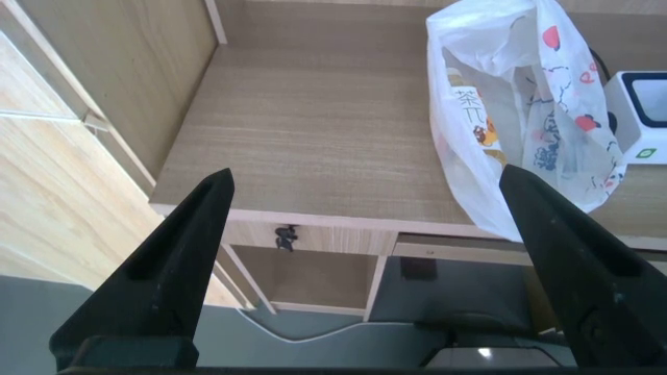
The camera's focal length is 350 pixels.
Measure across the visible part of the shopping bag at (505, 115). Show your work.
Physical span ≈ 22.6 cm
Edge pixels: (432, 139), (601, 85)
Span in the image = √((601 − 432)² + (139 − 85)²) = 177 px
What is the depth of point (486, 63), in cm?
53.4
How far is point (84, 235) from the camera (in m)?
0.617
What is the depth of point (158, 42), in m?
0.444
